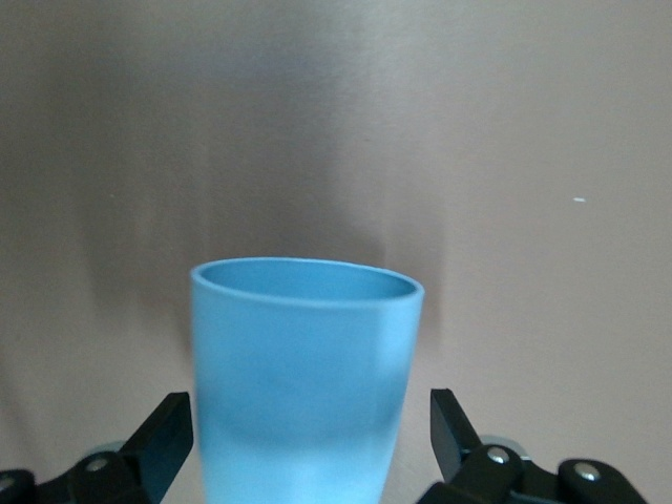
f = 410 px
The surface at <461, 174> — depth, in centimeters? approximately 19.7 cm
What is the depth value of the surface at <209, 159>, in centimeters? approximately 19.2 cm
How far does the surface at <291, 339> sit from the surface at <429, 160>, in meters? approximately 0.119 m
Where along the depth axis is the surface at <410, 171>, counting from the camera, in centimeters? approximately 19.6 cm
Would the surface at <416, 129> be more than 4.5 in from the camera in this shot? yes
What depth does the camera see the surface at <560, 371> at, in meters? approximately 0.208 m
